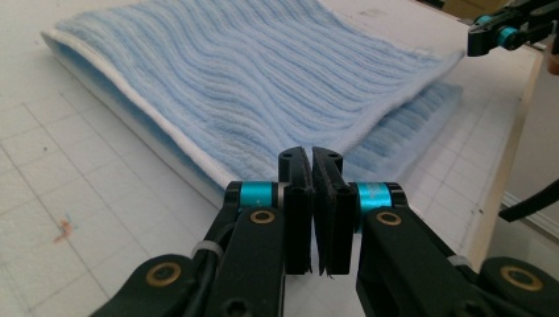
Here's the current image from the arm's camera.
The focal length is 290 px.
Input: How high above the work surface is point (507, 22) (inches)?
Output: approximately 2.7 in
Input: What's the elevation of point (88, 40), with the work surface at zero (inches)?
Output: approximately 0.7 in
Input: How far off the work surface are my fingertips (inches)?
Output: approximately 1.7 in
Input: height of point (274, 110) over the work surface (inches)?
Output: approximately 0.0 in
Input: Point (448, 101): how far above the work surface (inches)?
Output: approximately 0.0 in
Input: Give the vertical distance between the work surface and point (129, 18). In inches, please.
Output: approximately 0.8 in
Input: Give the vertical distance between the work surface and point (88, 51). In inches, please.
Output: approximately 0.7 in
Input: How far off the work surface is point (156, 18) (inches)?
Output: approximately 0.7 in
